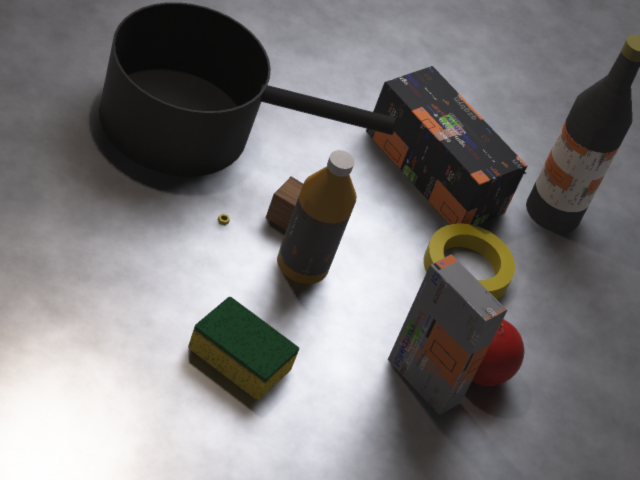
Does the box @ [446, 334] lie beyond 3.4 meters of the camera? Return a boolean.
Answer:
false
From the viewpoint of this shot, is point [315, 184] under 1.4 meters away? Return a boolean.
Answer:
false
How far away does the pot @ [200, 78] sit from the point where this was shot? Tell me briefly.
Answer:
The depth is 2.48 meters.
